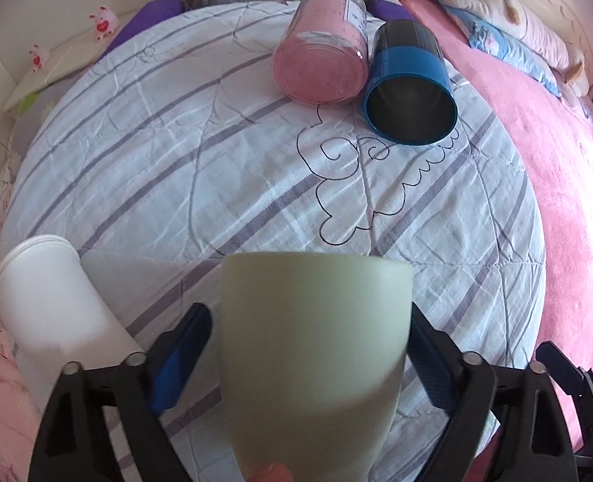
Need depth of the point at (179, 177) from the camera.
The depth of the point at (179, 177) is 0.152 m.
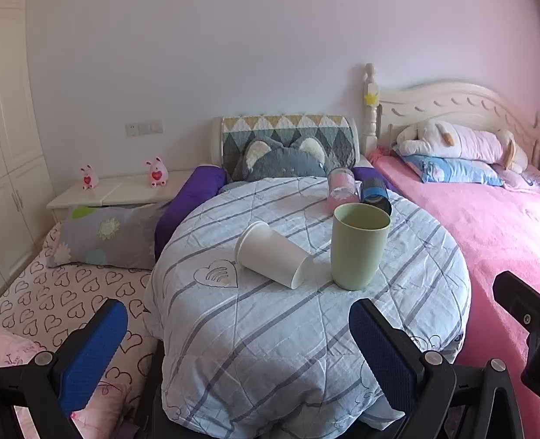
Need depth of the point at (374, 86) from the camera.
The depth of the point at (374, 86) is 1.244 m.
